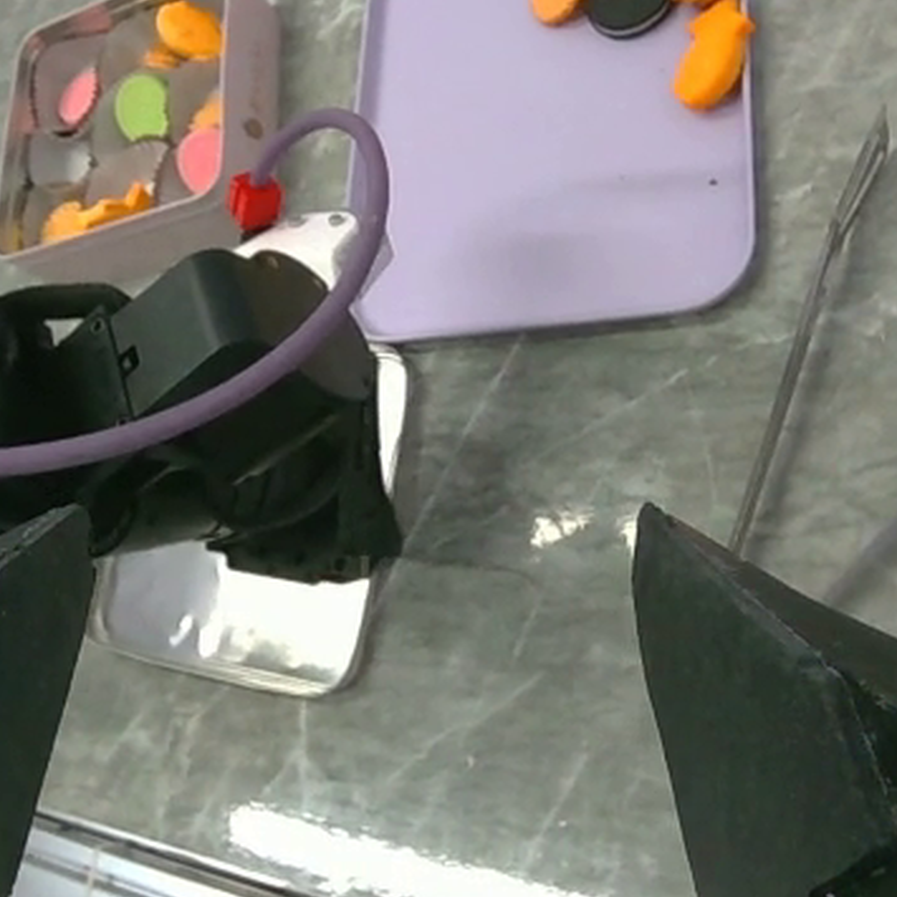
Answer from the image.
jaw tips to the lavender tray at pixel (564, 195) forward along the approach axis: 33.8 cm
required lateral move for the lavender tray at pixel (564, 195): right
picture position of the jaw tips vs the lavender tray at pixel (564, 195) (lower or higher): lower
